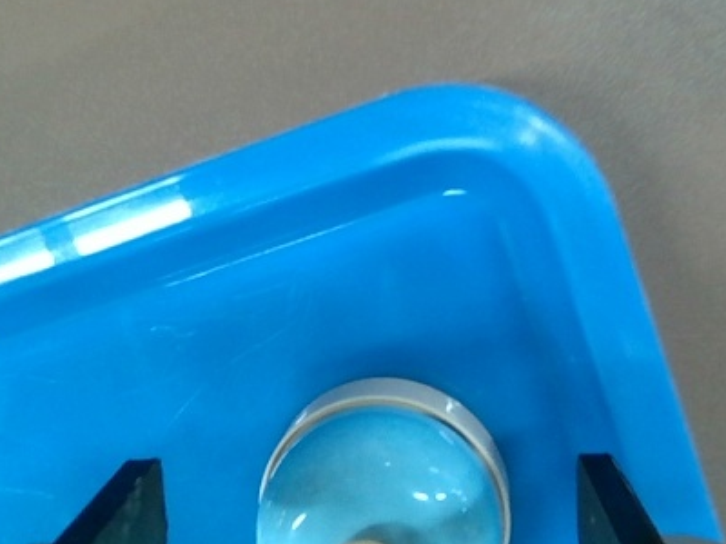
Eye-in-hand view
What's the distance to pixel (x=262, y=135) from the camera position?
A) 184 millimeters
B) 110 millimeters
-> A
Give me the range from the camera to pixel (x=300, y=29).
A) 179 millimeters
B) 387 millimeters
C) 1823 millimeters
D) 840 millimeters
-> A
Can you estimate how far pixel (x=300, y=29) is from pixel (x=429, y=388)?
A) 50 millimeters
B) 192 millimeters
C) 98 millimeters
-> C
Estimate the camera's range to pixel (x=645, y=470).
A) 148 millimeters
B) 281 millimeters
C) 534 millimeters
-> A
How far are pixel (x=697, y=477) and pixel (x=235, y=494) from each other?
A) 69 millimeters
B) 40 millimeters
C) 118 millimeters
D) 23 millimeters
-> C
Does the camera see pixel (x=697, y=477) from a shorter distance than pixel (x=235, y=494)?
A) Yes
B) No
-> A
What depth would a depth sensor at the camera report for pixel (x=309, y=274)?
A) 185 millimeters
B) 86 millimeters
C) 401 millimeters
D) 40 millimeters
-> A
